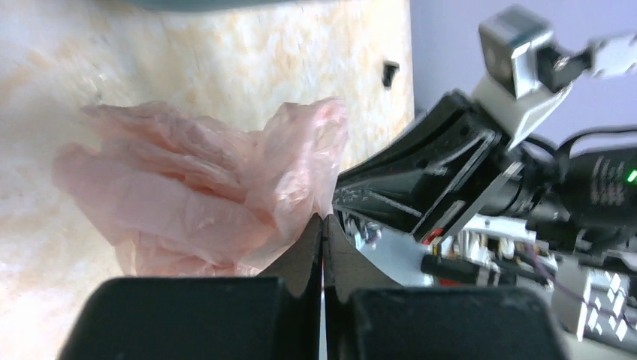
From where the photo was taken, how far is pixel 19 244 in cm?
19.7

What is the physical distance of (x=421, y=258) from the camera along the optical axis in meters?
0.92

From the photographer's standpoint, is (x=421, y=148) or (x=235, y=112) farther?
(x=235, y=112)

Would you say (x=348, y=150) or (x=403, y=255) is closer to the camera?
(x=348, y=150)

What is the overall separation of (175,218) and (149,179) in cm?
2.4

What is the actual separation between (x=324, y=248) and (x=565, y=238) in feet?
0.87

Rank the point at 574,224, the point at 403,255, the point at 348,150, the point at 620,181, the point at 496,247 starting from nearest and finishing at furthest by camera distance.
the point at 620,181 → the point at 574,224 → the point at 348,150 → the point at 403,255 → the point at 496,247

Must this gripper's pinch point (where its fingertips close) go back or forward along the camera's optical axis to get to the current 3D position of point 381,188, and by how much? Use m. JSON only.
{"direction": "forward", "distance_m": 0.086}

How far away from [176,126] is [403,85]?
0.56m

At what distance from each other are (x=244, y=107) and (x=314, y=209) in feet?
0.71

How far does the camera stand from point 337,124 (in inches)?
5.97

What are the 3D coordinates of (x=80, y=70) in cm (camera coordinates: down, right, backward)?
(-7.1, -15.9, -20.9)

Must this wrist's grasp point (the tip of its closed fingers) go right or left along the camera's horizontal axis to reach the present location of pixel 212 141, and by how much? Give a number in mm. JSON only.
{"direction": "left", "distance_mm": 54}

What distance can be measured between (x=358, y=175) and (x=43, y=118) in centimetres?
20.5

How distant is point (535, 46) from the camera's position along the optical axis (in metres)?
0.18

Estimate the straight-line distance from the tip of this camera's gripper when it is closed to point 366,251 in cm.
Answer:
48.1

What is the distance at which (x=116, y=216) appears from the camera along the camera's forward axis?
16.0cm

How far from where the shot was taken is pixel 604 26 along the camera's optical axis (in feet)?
1.75

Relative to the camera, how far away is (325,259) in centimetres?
9.6

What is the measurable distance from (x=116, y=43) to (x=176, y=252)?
16.5 cm

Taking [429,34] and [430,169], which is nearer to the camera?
[430,169]

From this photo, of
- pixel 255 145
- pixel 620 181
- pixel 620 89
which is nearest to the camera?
pixel 255 145

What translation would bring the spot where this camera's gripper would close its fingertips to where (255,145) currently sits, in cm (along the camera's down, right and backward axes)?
(-3.6, -3.3, -0.9)

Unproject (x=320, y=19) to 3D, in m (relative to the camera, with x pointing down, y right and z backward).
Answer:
(-0.202, -0.004, -0.405)

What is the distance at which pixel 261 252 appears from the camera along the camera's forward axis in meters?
0.14

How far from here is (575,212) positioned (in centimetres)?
22.4

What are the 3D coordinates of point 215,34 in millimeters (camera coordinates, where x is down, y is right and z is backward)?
(-130, -96, -287)
